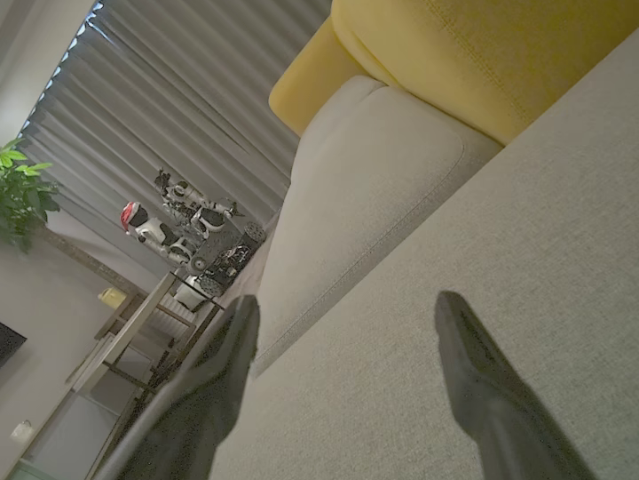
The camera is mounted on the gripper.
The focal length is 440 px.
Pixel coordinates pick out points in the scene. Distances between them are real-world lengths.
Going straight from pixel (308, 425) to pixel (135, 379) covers 2.845 m.
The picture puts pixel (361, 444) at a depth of 0.278 m.
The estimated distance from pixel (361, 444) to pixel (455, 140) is 0.512 m.
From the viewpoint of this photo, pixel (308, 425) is 0.345 m away.
